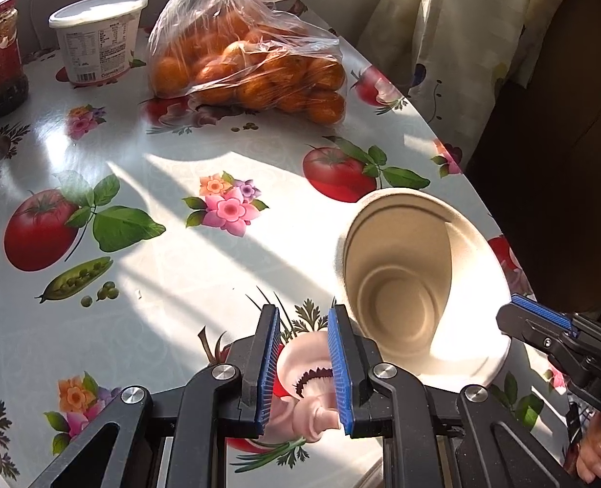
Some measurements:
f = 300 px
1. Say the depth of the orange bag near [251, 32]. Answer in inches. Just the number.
9.4
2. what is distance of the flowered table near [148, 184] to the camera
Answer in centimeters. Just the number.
19.7
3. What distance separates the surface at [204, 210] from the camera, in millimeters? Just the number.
199
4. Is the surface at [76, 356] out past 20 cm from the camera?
no
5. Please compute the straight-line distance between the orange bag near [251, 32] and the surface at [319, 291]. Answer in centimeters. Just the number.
24.8
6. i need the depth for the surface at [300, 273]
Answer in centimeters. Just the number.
19.5
